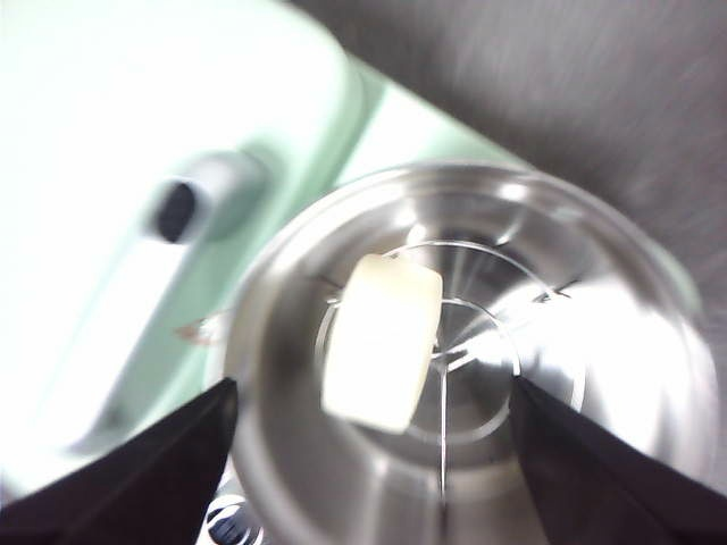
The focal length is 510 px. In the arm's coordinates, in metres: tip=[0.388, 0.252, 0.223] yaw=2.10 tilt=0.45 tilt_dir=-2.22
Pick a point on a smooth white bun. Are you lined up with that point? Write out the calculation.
Smooth white bun: at (381, 342)
Spot straight below the gripper: (402, 362)
Offset right in the image ≈ -0.007 m
Offset up in the image ≈ 0.006 m
Image right, in the arm's axes = (cos(yaw), sin(yaw)) = (cos(2.10), sin(2.10)) = (-0.505, 0.863)
Image up, in the arm's axes = (-sin(yaw), cos(yaw)) = (-0.863, -0.505)
Move = offset right · image right + offset up · image up = -0.007 · (-0.505, 0.863) + 0.006 · (-0.863, -0.505) = (-0.002, -0.009) m
New position = tip + move = (0.388, 0.252) + (-0.002, -0.009) = (0.386, 0.243) m
Distance to move = √((-0.002)² + (-0.009)²) = 0.009 m
Lined up (within 0.02 m)? 0.009 < 0.02, so yes
